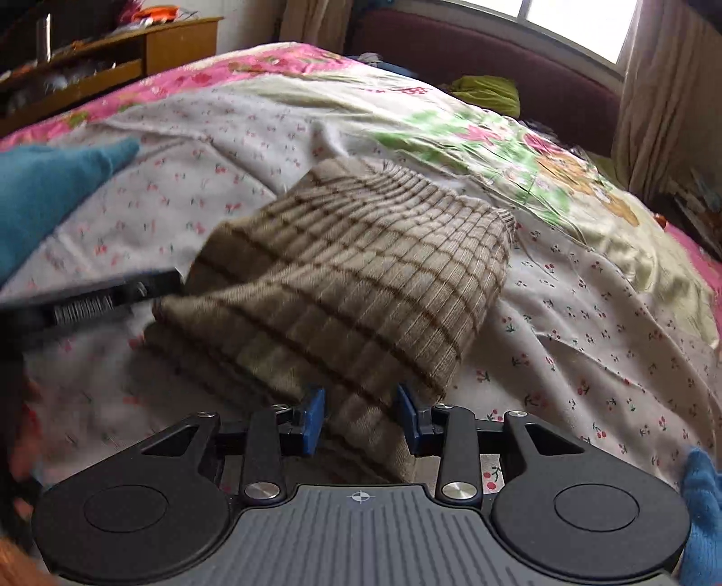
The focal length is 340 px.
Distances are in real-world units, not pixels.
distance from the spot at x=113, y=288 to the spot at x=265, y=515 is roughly 191 millimetres
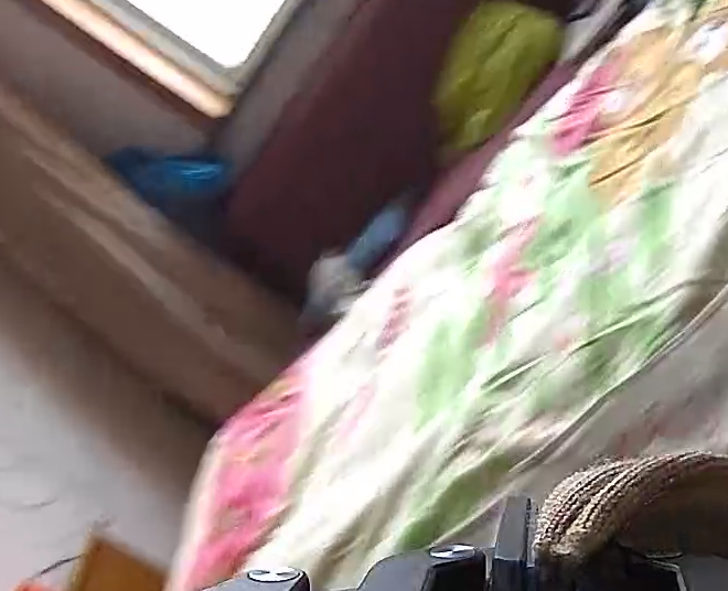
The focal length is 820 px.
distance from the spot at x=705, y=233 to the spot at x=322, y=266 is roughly 1754 millimetres
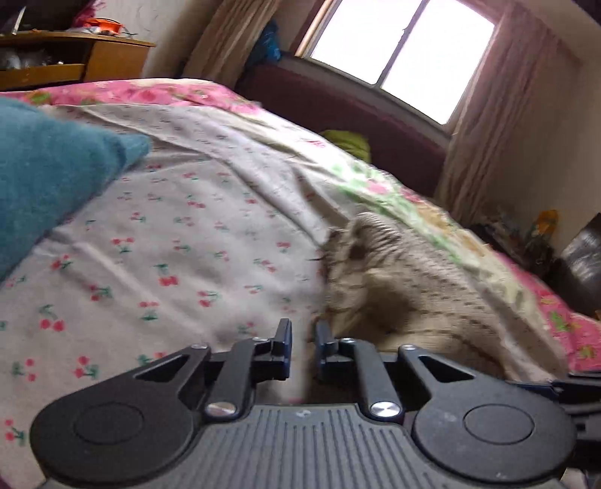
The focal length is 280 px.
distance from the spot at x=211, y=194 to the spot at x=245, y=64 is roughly 2075 millimetres
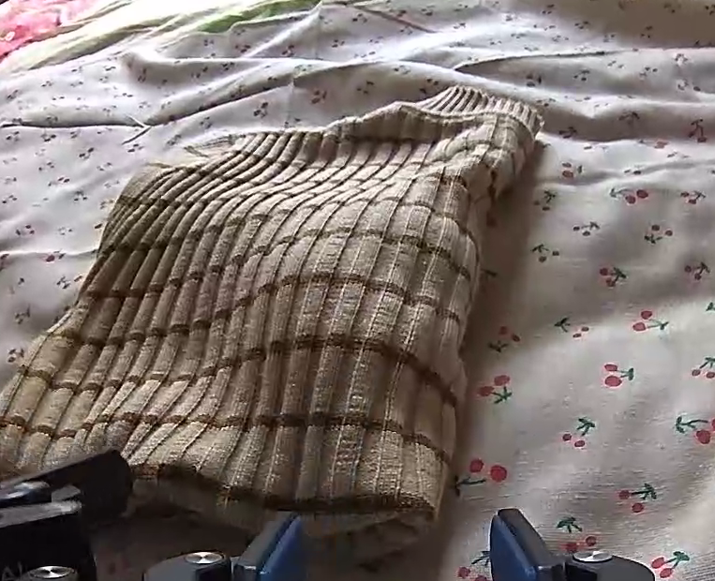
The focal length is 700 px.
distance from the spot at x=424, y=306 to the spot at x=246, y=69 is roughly 414 millimetres
